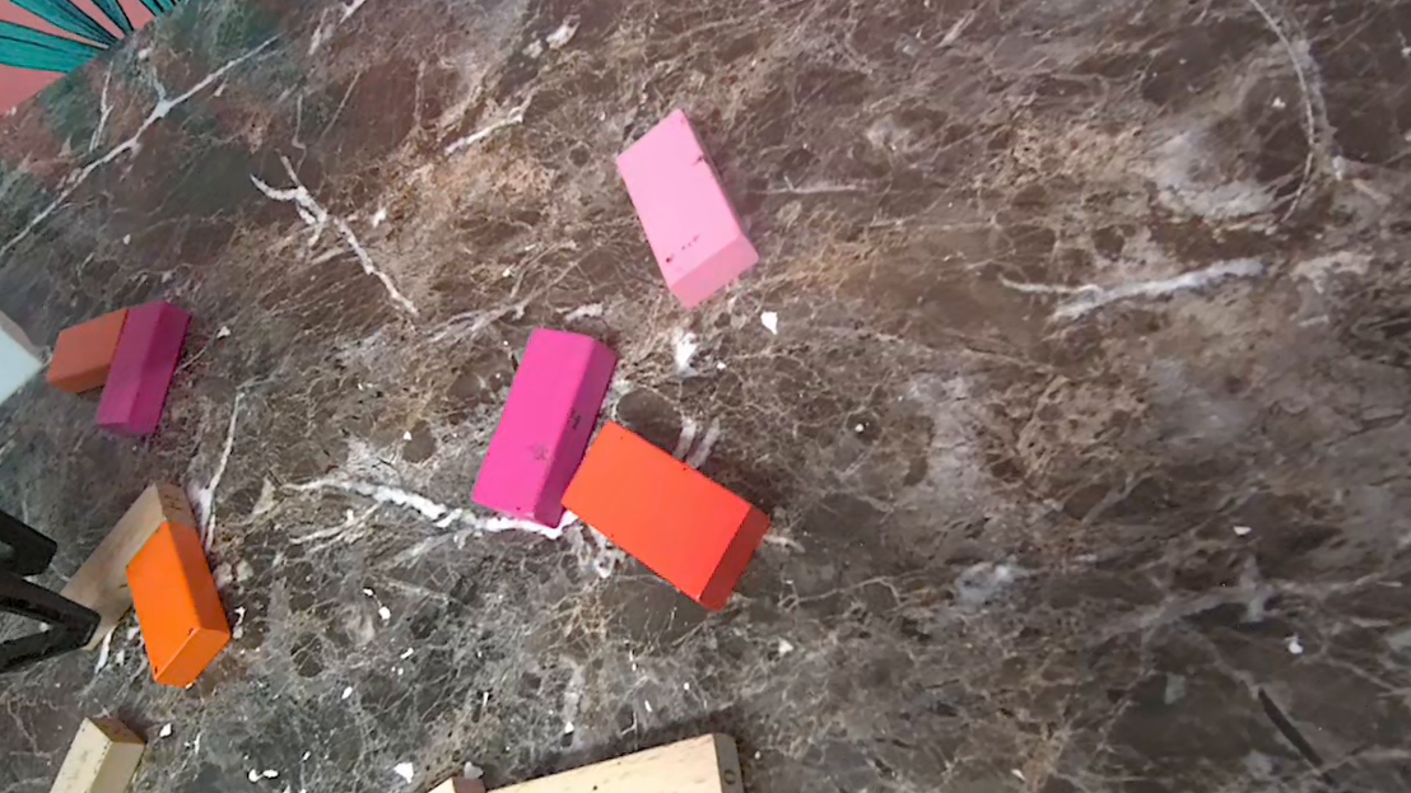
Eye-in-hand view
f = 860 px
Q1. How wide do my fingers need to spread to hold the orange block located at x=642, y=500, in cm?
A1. about 2.9 cm

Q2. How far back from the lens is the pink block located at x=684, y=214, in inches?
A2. about 11.0 in

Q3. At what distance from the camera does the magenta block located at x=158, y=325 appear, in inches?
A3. about 16.4 in

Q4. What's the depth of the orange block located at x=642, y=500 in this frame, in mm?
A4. about 255 mm

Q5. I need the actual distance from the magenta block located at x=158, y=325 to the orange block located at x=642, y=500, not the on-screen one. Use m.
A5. about 0.304 m

